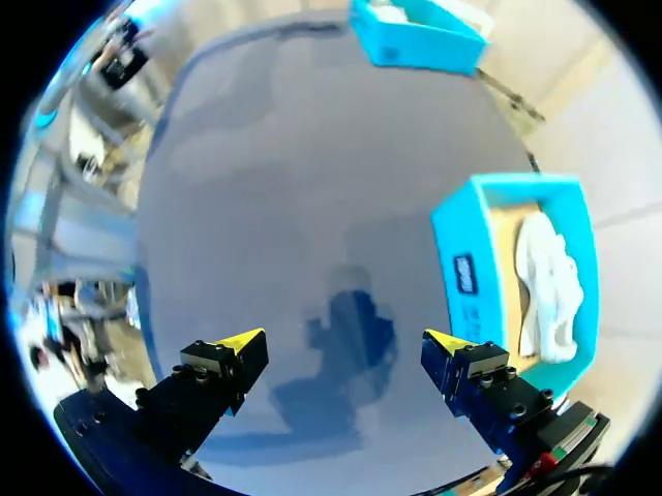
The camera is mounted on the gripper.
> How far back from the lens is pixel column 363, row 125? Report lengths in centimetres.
35.8 cm
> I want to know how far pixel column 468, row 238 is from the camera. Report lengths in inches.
9.3 in
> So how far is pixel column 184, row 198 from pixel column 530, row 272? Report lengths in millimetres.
675 mm
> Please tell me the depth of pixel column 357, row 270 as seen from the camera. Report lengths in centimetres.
32.8 cm
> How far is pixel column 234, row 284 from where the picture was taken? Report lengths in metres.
0.326 m
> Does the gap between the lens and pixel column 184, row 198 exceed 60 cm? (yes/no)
no
